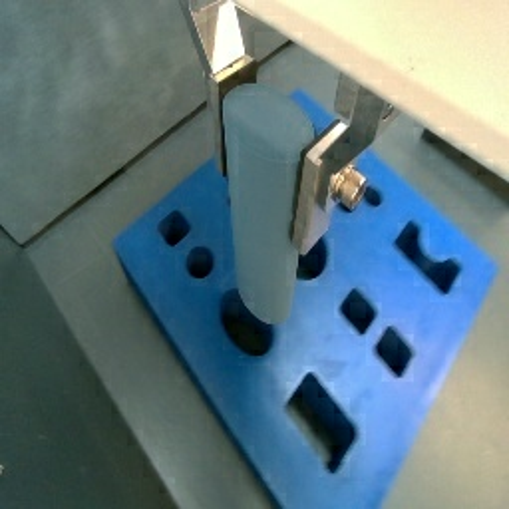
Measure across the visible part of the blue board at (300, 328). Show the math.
True size: about 23.7 cm
Edges: (205, 394), (451, 225)
Apparent size = sqrt((451 - 205)^2 + (394 - 225)^2) = 298 px
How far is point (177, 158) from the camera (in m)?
0.354
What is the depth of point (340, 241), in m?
0.261
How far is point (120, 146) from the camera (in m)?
0.334
